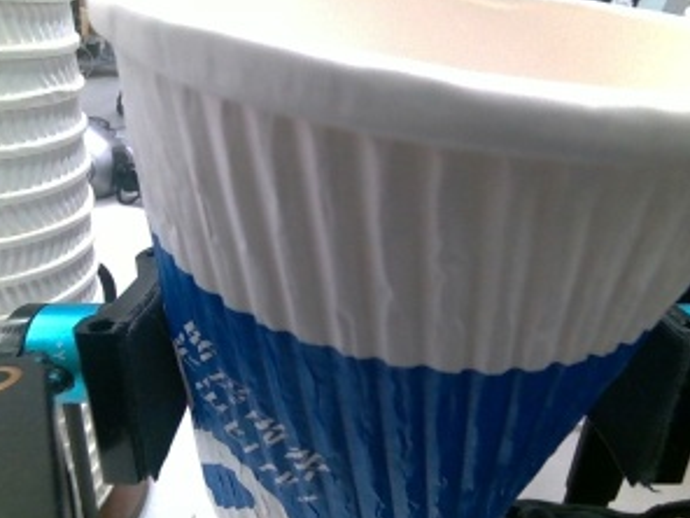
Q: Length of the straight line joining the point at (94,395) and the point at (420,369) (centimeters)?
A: Approximately 4.9cm
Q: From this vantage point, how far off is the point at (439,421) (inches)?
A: Approximately 2.6in
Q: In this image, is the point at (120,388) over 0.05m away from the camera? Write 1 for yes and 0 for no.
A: 1
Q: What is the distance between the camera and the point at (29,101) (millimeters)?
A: Approximately 150mm
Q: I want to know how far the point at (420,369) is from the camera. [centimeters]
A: Approximately 6.2cm
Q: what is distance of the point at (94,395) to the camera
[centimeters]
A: Approximately 7.5cm
